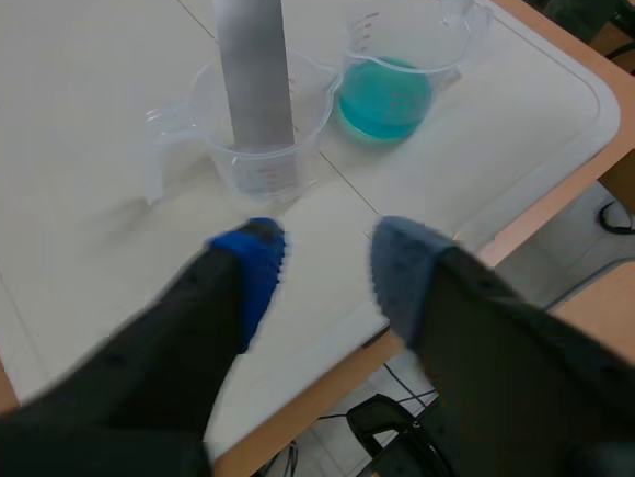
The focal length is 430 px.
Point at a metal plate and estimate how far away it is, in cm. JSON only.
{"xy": [246, 8], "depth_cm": 26.8}
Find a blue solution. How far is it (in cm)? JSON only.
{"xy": [383, 101], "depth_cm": 33.1}
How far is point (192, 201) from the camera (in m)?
0.334
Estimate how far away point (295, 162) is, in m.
0.324
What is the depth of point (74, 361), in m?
0.275
